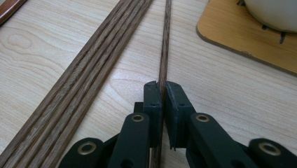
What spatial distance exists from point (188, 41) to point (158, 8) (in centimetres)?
4.5

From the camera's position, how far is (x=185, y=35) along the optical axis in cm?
13.3

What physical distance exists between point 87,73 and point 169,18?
0.09m

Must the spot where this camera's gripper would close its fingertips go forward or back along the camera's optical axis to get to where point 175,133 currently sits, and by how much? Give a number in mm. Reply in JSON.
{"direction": "back", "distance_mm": 36}

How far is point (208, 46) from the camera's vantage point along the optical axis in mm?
128

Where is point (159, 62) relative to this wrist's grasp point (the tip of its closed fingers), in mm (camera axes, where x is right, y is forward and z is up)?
(1, 13, 25)

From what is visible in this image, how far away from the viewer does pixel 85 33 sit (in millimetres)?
137

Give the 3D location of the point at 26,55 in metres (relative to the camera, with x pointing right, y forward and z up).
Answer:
(-0.105, 0.131, 0.025)

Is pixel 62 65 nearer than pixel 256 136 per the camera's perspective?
No

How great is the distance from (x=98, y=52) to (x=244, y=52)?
0.12 metres

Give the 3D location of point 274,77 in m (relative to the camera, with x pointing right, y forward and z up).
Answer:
(0.098, 0.118, 0.005)

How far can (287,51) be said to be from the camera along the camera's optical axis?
121 mm

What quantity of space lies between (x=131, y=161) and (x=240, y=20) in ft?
0.47

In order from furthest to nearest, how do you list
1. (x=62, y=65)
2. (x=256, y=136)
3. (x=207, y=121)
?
(x=62, y=65)
(x=256, y=136)
(x=207, y=121)

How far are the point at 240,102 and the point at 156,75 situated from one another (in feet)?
0.22

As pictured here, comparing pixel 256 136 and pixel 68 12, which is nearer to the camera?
pixel 256 136

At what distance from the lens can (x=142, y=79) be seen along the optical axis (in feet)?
0.40

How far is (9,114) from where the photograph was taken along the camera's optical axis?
0.374ft

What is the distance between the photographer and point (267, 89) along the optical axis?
11.5 centimetres

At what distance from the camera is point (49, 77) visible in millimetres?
123

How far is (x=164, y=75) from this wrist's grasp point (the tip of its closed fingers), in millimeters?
16

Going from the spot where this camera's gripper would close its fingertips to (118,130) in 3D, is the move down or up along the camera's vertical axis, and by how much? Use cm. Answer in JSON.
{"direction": "down", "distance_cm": 2.7}

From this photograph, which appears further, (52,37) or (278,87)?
(52,37)

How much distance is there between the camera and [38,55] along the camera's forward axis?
0.13m

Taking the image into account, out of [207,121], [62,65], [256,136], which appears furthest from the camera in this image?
[62,65]

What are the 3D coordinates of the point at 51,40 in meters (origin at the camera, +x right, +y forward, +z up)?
(-0.086, 0.135, 0.039)
